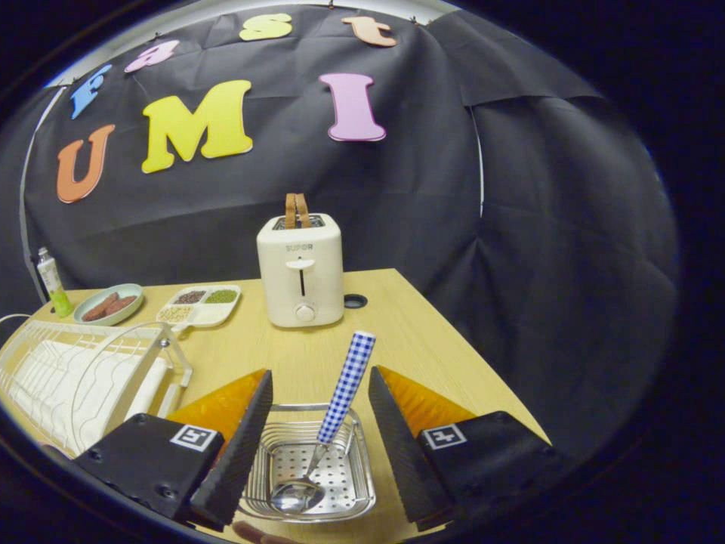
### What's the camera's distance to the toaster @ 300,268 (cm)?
about 30.9 centimetres

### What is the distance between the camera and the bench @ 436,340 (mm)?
about 346 millimetres

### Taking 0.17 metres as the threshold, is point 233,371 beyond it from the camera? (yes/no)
yes

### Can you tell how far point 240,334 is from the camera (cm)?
about 33.7 centimetres

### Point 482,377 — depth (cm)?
about 26.2 centimetres

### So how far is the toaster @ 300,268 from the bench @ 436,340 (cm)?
about 23.3 centimetres

